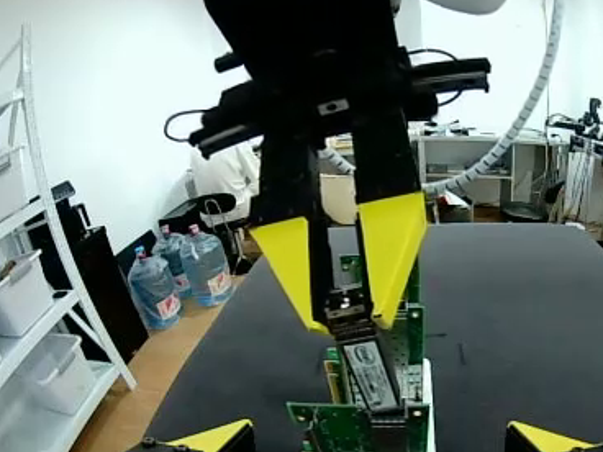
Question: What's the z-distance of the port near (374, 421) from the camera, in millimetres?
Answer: The range from the camera to the port near (374, 421) is 118 mm.

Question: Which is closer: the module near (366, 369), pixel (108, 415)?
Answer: In the comparison between the module near (366, 369) and pixel (108, 415), the closer to the camera is the module near (366, 369).

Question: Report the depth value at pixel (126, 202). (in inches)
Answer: The distance from the camera to pixel (126, 202) is 87.7 in.

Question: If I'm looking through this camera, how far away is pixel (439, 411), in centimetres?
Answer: The camera sees pixel (439, 411) at a depth of 26.9 cm.

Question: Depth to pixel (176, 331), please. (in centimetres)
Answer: The camera is separated from pixel (176, 331) by 183.8 cm.

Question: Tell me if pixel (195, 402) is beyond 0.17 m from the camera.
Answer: yes

